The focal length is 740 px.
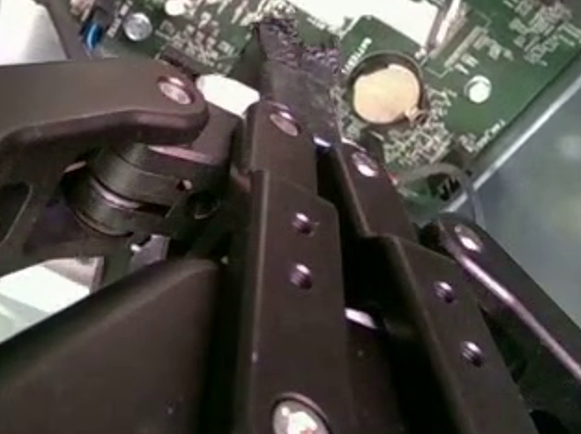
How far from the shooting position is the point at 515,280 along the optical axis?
0.389ft

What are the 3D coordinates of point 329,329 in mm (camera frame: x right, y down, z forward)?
(4, 12, 80)

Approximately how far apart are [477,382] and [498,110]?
0.509ft

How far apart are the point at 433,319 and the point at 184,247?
1.71 inches

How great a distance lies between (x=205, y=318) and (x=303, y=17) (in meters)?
0.14

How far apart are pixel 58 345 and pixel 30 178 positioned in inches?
1.27

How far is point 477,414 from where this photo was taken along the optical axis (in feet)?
0.26

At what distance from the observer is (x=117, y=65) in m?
0.11

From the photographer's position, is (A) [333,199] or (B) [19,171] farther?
(A) [333,199]

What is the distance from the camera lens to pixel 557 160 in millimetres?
207

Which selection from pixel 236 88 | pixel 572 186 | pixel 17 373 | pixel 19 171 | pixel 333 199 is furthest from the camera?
pixel 572 186

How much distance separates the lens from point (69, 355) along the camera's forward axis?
6.8 centimetres

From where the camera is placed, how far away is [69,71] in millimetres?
102

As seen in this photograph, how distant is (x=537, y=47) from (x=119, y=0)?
119mm

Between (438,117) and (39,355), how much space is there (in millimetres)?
179

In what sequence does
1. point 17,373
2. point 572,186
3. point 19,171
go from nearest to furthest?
point 17,373
point 19,171
point 572,186

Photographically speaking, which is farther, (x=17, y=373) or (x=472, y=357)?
(x=472, y=357)

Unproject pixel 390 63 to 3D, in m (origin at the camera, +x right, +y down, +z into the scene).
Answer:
(0.028, -0.043, 0.208)

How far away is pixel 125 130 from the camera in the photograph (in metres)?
0.10

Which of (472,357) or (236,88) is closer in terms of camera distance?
(472,357)

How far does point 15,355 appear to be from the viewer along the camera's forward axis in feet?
0.21

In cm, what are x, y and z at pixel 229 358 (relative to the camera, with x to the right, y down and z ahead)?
(-0.6, 1.3, 7.2)

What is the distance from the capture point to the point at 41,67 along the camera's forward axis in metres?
0.10
